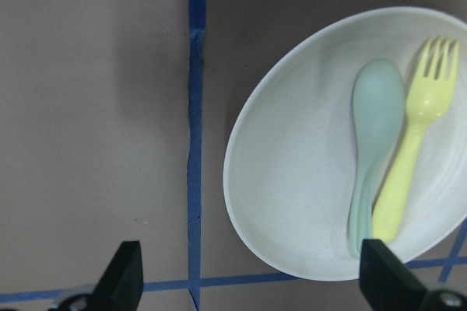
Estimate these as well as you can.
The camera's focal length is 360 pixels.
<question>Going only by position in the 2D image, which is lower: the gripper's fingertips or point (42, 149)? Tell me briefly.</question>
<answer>The gripper's fingertips are lower in the 2D image.</answer>
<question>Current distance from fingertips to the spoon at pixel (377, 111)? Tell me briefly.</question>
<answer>Around 5.5 in, I'd say.</answer>
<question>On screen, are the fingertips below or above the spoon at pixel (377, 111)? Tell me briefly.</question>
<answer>In the picture, the fingertips are below the spoon at pixel (377, 111).</answer>
